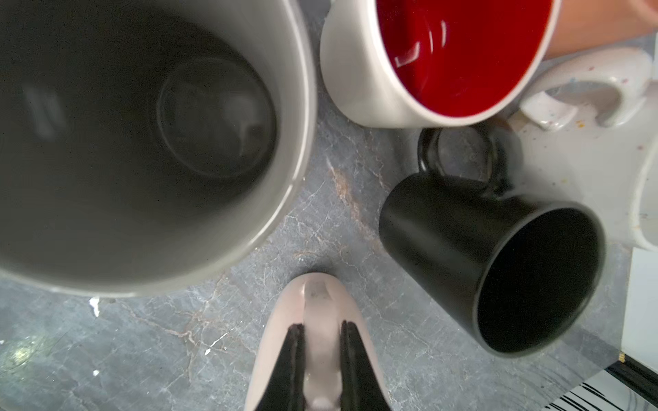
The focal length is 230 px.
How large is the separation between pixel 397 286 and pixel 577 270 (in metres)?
0.120

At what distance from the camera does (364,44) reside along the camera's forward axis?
3.41 inches

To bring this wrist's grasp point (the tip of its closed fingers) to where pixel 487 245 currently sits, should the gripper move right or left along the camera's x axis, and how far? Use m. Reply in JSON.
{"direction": "right", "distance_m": 0.076}

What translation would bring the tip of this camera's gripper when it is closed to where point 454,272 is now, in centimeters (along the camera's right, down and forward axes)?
(6.7, -1.9, 2.0)

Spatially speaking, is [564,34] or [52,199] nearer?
[52,199]

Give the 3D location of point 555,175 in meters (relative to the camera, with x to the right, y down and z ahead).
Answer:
(0.149, -0.017, 0.147)

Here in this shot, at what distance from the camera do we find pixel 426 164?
0.544 feet

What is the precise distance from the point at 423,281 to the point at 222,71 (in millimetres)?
175

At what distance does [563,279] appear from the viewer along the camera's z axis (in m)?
0.129

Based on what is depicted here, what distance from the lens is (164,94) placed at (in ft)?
0.439

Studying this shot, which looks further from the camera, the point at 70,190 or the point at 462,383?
the point at 462,383

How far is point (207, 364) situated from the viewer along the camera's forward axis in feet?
0.630

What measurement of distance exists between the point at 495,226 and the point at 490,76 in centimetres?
6.7

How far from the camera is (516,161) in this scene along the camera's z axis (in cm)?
11.4

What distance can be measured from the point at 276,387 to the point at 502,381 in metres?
0.378

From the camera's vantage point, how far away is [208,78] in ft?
0.453

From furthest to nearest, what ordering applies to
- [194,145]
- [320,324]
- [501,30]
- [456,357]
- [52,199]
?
[456,357]
[194,145]
[501,30]
[320,324]
[52,199]

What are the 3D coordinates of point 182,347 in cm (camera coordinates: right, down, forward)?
(-11.0, 10.7, 18.3)

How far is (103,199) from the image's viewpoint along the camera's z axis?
72 mm

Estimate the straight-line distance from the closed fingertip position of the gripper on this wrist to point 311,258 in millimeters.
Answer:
95

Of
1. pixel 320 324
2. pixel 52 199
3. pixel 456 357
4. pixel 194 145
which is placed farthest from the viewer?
pixel 456 357

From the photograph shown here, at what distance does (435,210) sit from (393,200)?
0.144ft

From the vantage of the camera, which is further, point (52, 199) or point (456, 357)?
point (456, 357)

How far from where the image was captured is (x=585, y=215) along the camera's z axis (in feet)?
0.352

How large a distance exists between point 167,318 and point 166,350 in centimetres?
2.7

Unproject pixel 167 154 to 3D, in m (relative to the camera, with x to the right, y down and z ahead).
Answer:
(-0.093, -0.028, 0.139)

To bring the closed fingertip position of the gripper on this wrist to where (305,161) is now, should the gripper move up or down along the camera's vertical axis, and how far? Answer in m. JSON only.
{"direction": "up", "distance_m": 0.060}
